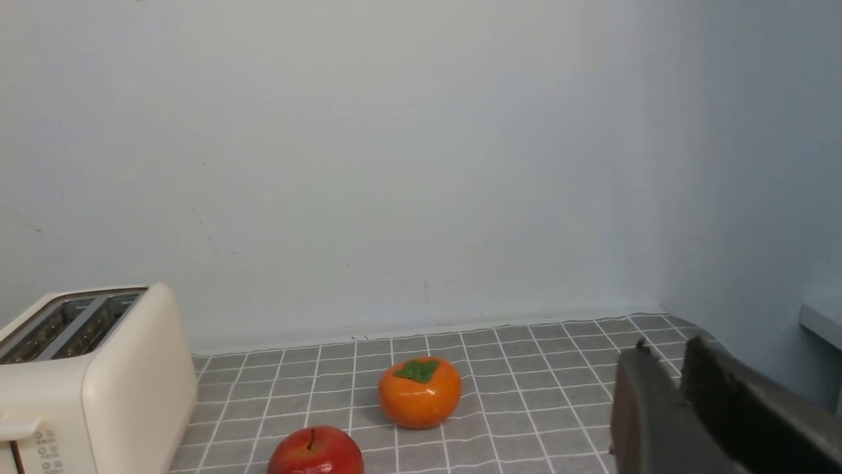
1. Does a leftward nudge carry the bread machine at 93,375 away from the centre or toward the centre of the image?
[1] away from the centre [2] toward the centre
[1] away from the centre
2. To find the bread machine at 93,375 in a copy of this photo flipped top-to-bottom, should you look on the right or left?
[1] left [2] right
[1] left
